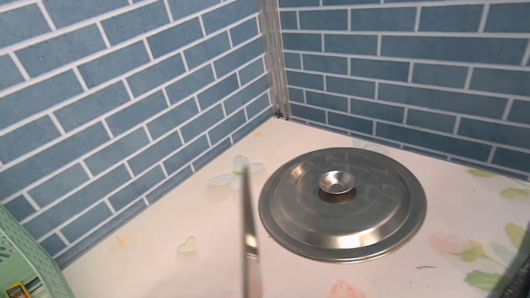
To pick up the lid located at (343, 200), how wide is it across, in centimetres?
25.5 cm.
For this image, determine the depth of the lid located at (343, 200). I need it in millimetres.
448 mm.
